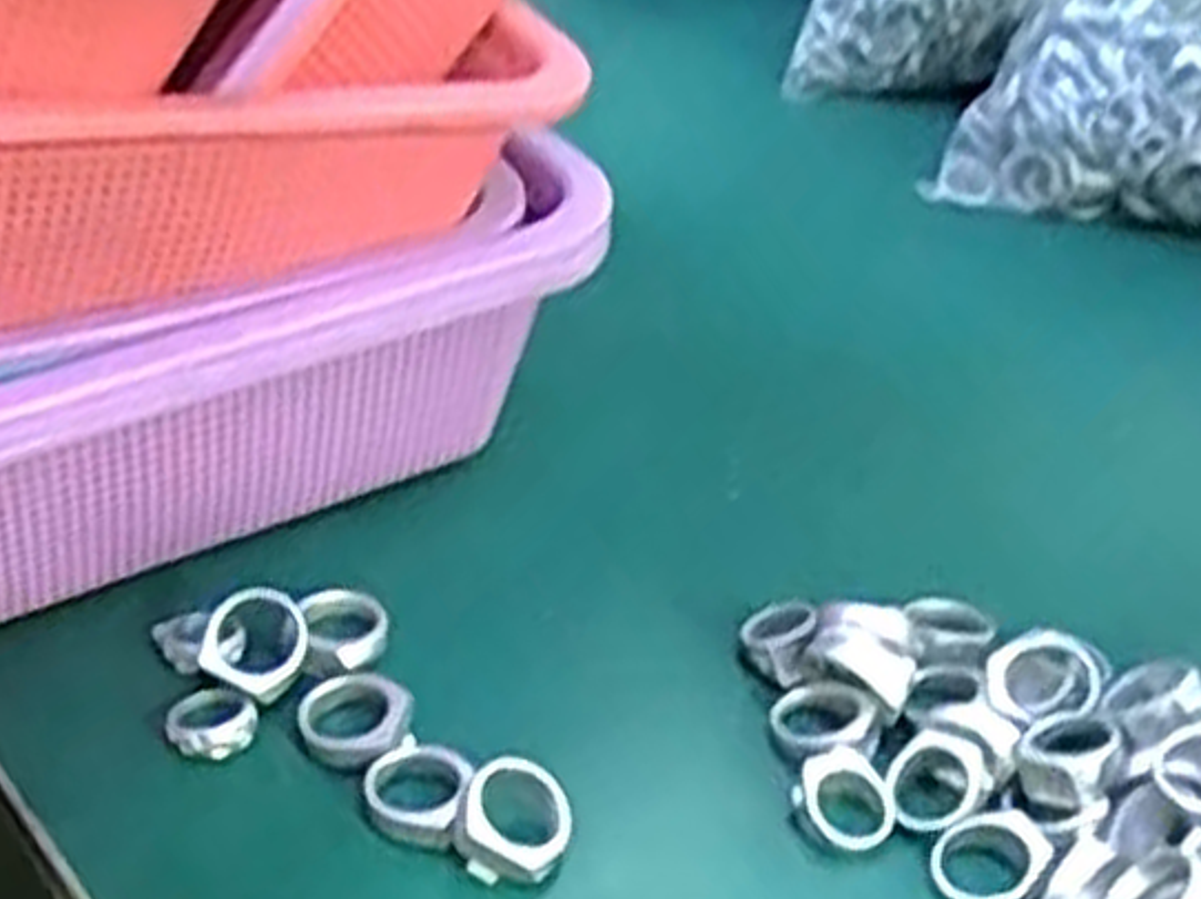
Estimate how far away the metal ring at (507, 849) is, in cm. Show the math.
Opposite edges: (515, 755), (515, 884)
Real size ≈ 3.0 cm
Size in pixels = 884 - 755 = 129 px
Focal length ≈ 1690 px
Distance from the camera = focal length · real size / size in pixels = 1690 · 3.0 / 129 = 39.3 cm
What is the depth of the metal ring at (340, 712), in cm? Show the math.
Opposite edges: (296, 720), (410, 720)
Real size ≈ 2.9 cm
Size in pixels = 410 - 296 = 114 px
Distance from the camera = focal length · real size / size in pixels = 1690 · 2.9 / 114 = 43.0 cm
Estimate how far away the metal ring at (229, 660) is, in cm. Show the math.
Opposite edges: (281, 590), (231, 688)
Real size ≈ 2.8 cm
Size in pixels = √((281 - 231)² + (688 - 590)²) = 110 px
Distance from the camera = focal length · real size / size in pixels = 1690 · 2.8 / 110 = 43.0 cm
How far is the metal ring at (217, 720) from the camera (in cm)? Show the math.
Opposite edges: (163, 723), (259, 723)
Real size ≈ 2.4 cm
Size in pixels = 259 - 163 = 96 px
Distance from the camera = focal length · real size / size in pixels = 1690 · 2.4 / 96 = 42.2 cm
